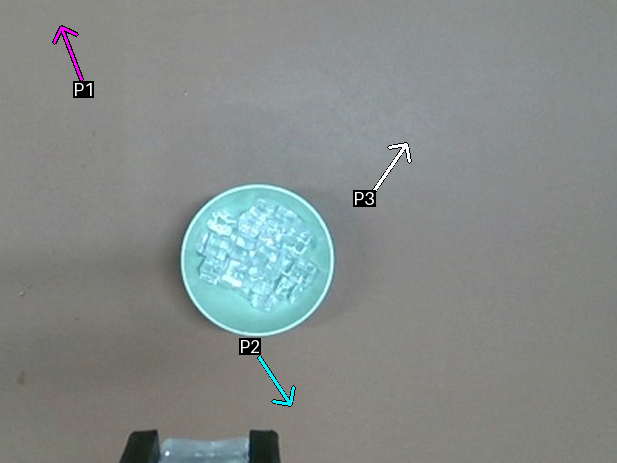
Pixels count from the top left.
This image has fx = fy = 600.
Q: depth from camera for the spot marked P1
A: The spot marked P1 sits about 21.1 inches away.
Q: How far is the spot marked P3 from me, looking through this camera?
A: It's roughly 23.0 inches from the lens.
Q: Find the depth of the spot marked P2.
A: About 23.4 inches from the camera.
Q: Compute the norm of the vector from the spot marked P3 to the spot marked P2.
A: I'd say 11.0 inches.
